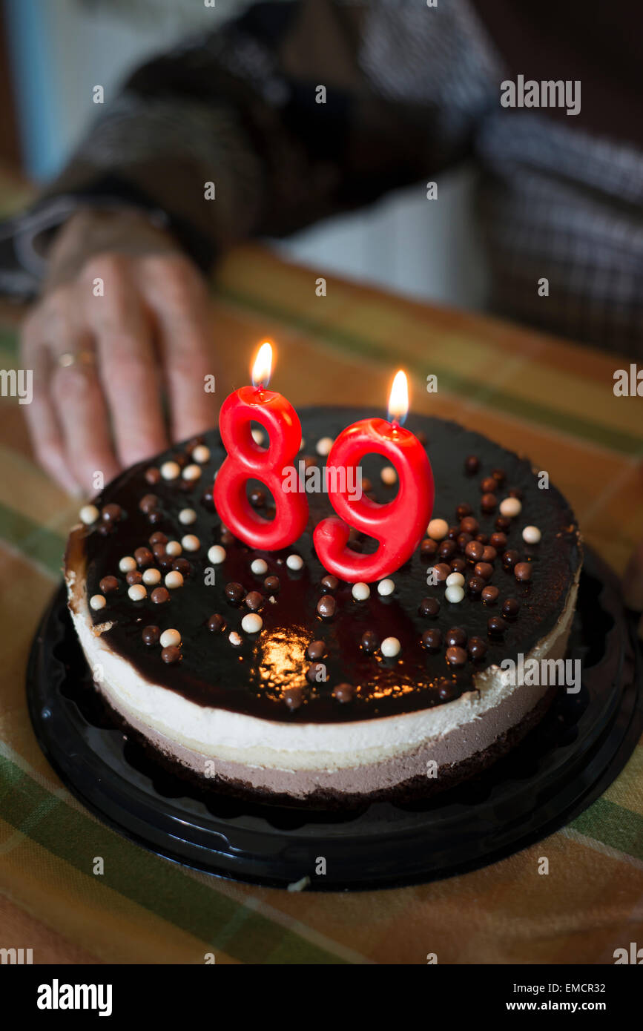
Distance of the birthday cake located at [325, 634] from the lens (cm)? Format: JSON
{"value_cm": 49.1}
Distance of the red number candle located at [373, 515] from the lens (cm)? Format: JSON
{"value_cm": 49.4}
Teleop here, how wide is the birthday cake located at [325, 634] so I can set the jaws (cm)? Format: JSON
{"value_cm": 19.1}
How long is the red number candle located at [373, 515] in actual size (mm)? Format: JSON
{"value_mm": 80}
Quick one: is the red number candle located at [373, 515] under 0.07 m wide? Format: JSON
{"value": true}
